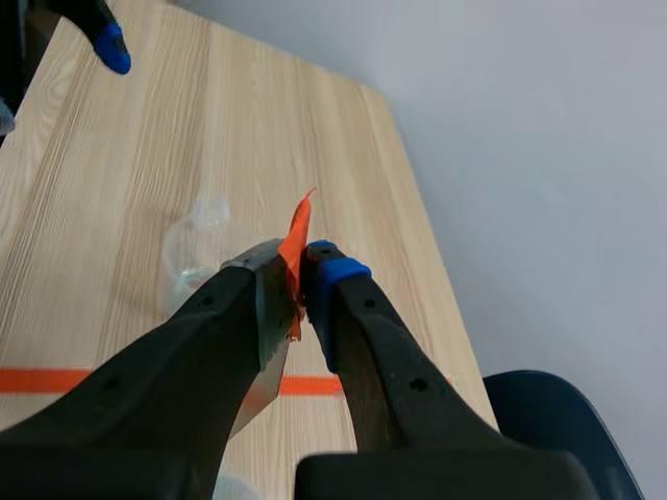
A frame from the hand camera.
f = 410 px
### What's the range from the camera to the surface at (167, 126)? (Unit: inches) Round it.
22 in

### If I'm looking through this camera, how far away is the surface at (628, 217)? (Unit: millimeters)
849 mm

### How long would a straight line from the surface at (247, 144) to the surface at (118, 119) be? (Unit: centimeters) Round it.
17 cm

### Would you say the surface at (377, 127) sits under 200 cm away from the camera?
Yes

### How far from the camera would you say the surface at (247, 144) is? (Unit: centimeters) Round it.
61 cm

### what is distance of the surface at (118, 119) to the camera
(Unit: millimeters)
514 mm

